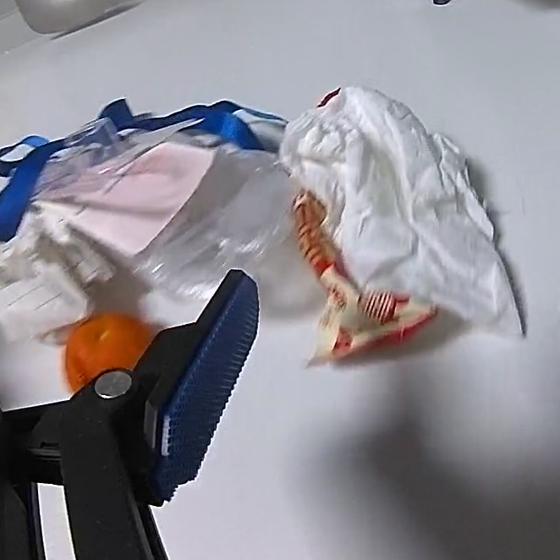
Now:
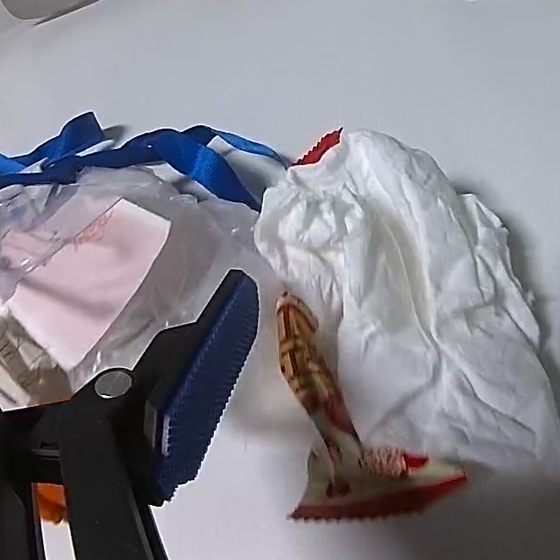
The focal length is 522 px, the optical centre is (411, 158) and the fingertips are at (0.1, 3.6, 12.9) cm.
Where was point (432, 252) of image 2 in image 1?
[408, 161]
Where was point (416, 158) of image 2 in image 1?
[395, 104]
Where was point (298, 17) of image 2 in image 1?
[296, 24]
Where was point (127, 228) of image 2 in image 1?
[178, 160]
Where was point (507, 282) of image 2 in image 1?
[465, 188]
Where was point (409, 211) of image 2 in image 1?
[390, 135]
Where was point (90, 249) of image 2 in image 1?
[146, 177]
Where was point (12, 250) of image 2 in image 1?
[75, 188]
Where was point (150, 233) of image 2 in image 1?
[197, 160]
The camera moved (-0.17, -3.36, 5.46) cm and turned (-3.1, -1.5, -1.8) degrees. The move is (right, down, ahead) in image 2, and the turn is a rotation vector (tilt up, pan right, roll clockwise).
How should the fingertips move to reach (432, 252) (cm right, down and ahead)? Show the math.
In image 1: (408, 161)
Lens distortion: small
Corrected for the turn = (408, 161) rotated by (3.1, 1.5, 1.8) degrees = (422, 133)
Disparity in y = 133 - 252 = -119 px
Pixels from centre = 133 - 158 = -25 px
Depth = (focal length * move down - pixels from centre * move ahead) / disparity = (522 * (-3.36) - (-25) * 5.46) / (-119) = (-1753.92 - (-136.5)) / (-119) = -1617.42 / (-119) = 13.6 cm
Right of the camera = (x - centre x) * depth / focal length = (432 - 411) * 13.6 / 522 = 0.5 cm
Down from the camera = (y - centre y) * depth / focal length = (252 - 158) * 13.6 / 522 = 2.4 cm
Offset = (right, down, depth) - fingertips = (0.5, 2.4, 13.6) - (0.1, 3.6, 12.9) = (0.4, -1.2, 0.7) cm
If I closed now, would that point be between the fingertips? maybe
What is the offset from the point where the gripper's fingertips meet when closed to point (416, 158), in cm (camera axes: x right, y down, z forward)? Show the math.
In image 1: (395, 104)
Lens distortion: small
Corrected for the turn = (395, 104) rotated by (3.1, 1.5, 1.8) degrees = (411, 75)
Disparity in y = 75 - 158 = -83 px
Pixels from centre = 75 - 158 = -83 px
Depth = (focal length * move down - pixels from centre * move ahead) / disparity = (522 * (-3.36) - (-83) * 5.46) / (-83) = (-1753.92 - (-453.18)) / (-83) = -1300.74 / (-83) = 15.7 cm
Right of the camera = (x - centre x) * depth / focal length = (416 - 411) * 15.7 / 522 = 0.2 cm
Down from the camera = (y - centre y) * depth / focal length = (158 - 158) * 15.7 / 522 = 0.0 cm
Offset = (right, down, depth) - fingertips = (0.2, 0.0, 15.7) - (0.1, 3.6, 12.9) = (0.1, -3.6, 2.8) cm
If I closed now, would that point be between the fingertips? no
